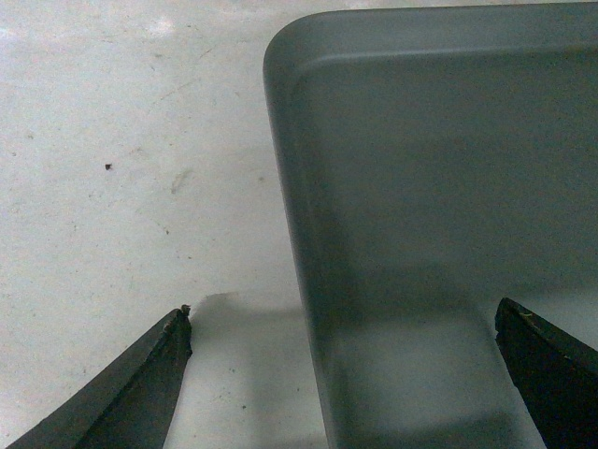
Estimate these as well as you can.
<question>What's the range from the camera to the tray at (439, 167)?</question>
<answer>~139 mm</answer>
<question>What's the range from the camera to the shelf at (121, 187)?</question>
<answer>~131 mm</answer>
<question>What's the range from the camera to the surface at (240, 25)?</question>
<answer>~183 mm</answer>
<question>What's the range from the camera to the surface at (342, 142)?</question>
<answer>~142 mm</answer>
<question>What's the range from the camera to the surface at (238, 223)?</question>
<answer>~127 mm</answer>
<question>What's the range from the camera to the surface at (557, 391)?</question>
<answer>~81 mm</answer>
